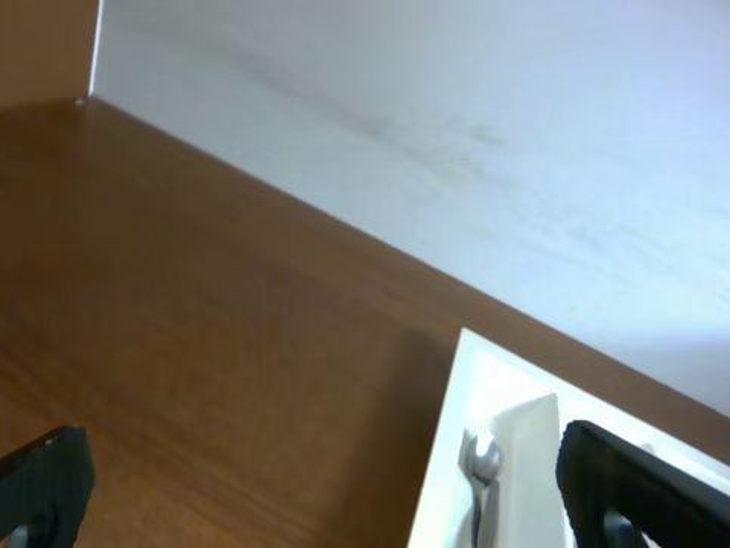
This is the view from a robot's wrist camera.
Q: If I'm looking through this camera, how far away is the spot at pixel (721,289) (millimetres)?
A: Around 546mm
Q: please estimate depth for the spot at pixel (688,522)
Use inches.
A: Around 2.6in
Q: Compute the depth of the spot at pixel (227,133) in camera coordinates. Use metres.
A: Around 0.637m
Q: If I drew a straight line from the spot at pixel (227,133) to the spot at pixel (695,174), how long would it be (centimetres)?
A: Around 53.1cm
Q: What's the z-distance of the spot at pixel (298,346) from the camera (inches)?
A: Around 16.4in
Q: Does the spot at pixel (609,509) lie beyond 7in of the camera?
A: No
